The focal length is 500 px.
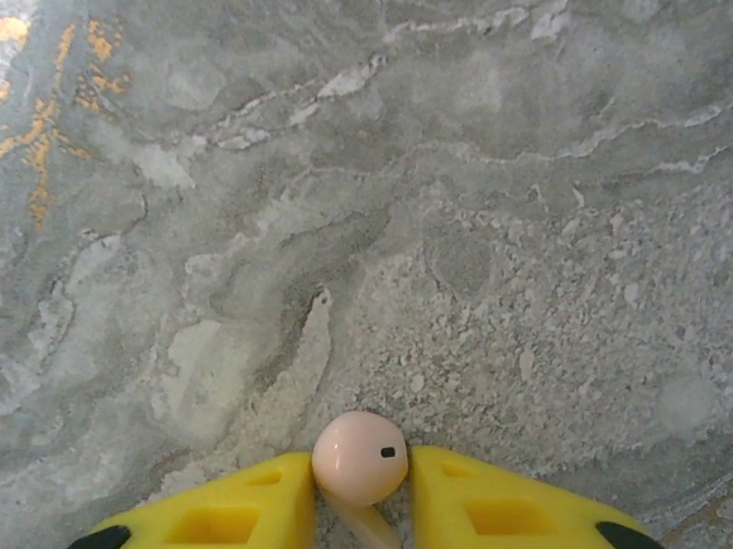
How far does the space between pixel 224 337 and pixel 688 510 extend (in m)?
0.10

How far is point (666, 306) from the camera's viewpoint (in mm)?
92

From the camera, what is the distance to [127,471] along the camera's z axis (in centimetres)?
8.9

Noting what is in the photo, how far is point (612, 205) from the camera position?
3.41 inches

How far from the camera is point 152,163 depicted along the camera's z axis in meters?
0.08

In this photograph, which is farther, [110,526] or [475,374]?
[475,374]

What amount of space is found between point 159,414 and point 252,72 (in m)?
0.06

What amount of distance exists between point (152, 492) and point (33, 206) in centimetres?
5.5

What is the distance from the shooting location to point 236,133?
7.8 centimetres

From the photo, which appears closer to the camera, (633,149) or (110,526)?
(110,526)

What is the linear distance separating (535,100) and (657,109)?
21 millimetres

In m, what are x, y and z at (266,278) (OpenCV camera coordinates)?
(-0.017, 0.001, 0.084)

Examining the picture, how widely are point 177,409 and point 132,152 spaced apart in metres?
0.04

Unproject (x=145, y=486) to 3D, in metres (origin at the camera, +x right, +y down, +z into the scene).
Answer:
(-0.041, 0.040, 0.090)

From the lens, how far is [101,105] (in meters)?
0.07

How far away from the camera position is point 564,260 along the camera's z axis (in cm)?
8.8

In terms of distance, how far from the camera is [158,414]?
3.43 inches

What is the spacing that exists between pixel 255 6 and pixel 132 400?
0.07m

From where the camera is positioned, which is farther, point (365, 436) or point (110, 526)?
point (365, 436)

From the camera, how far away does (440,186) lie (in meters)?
0.08

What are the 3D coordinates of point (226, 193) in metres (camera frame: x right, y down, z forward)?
(-0.023, -0.013, 0.080)
